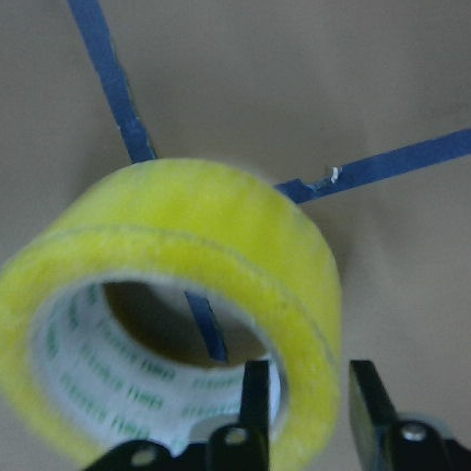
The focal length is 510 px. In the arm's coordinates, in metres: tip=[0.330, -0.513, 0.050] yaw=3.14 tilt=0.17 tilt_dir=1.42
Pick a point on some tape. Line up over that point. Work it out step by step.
Tape: at (94, 367)
Spot straight below the gripper: (308, 395)
Offset right in the image ≈ -0.074 m
Offset up in the image ≈ -0.001 m
Image right, in the arm's axes = (cos(yaw), sin(yaw)) = (cos(3.14), sin(3.14)) = (-1.000, 0.002)
Image up, in the arm's axes = (-sin(yaw), cos(yaw)) = (-0.002, -1.000)
Move = offset right · image right + offset up · image up = -0.074 · (-1.000, 0.002) + (-0.001) · (-0.002, -1.000) = (0.074, 0.001) m
Target = tip + move = (0.330, -0.513) + (0.074, 0.001) = (0.404, -0.512) m
Length of the move = √(0.074² + 0.001²) = 0.074 m
Lined up already (within 0.02 m)? 0.074 ≥ 0.02, so no
